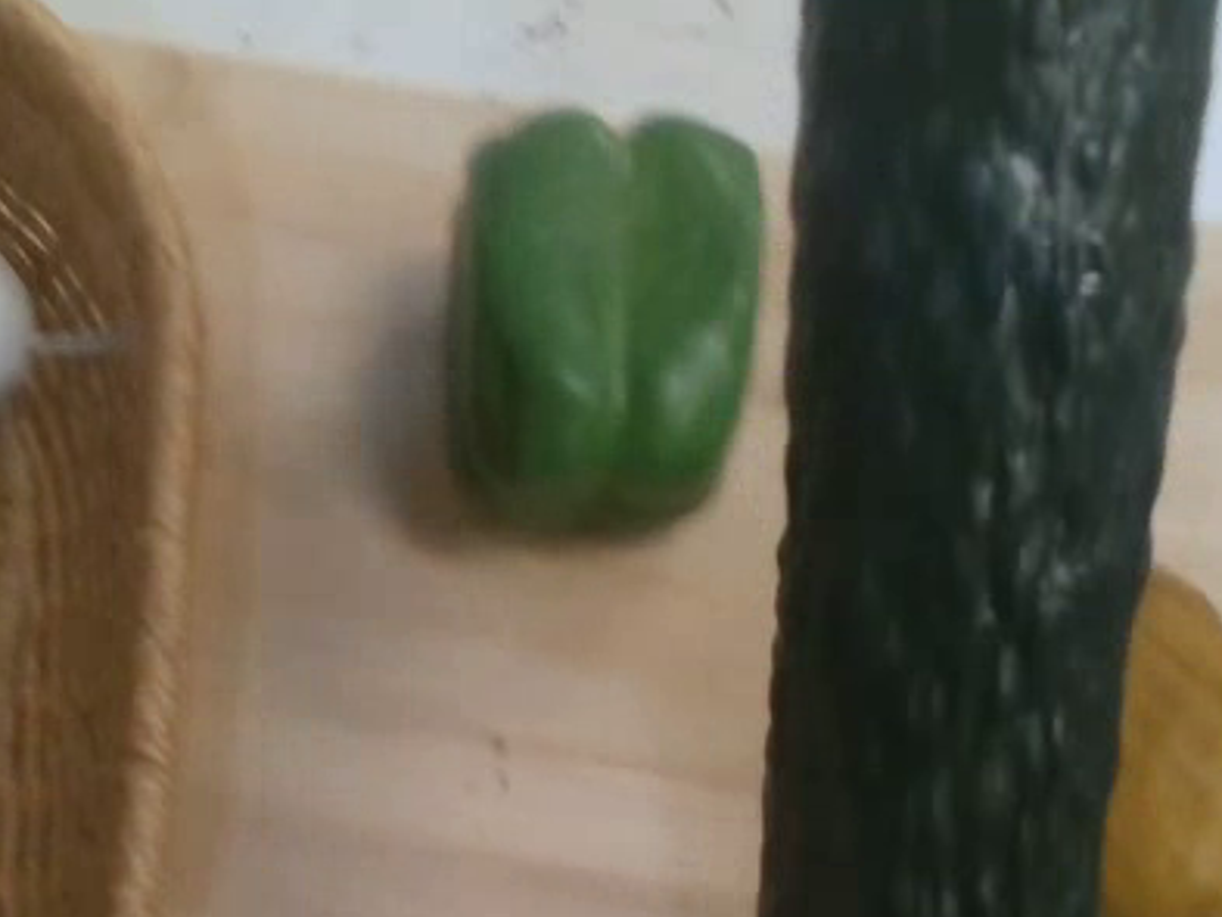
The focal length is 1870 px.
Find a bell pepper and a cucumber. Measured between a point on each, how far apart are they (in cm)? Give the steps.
Bell pepper: at (604, 306), depth ~ 37.8 cm
Cucumber: at (1005, 119), depth ~ 12.8 cm
Offset across the image ~ 4.7 cm
Depth offset = 37.8 - 12.8 = 25.0 cm
Distance = sqrt(offset across the image**2 + depth offset**2) = sqrt(4.7**2 + 25.0**2) = 25.4 cm
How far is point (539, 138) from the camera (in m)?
0.387
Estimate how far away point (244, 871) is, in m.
0.395
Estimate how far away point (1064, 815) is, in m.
0.142
